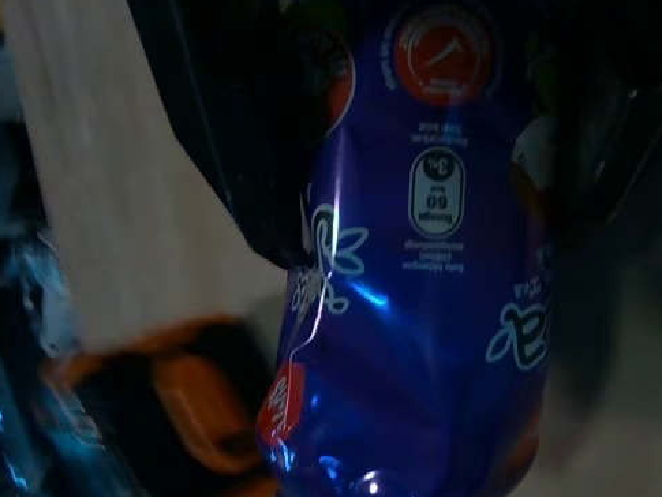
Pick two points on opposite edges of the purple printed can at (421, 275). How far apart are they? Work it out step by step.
Physical size ≈ 3.7 cm
Endpoints: (301, 269), (549, 283)
Size in the image = √((549 − 301)² + (283 − 269)²) = 248 px
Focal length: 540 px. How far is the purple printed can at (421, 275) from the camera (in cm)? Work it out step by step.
Distance from the camera = focal length × physical size / size in the image = 540 × 3.7 / 248 = 8.1 cm
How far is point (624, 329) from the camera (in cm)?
9.8
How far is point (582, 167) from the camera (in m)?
0.073
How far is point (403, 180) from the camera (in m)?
0.072
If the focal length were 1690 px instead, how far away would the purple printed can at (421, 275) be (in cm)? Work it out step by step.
Distance from the camera = focal length × physical size / size in the image = 1690 × 3.7 / 248 = 25.2 cm
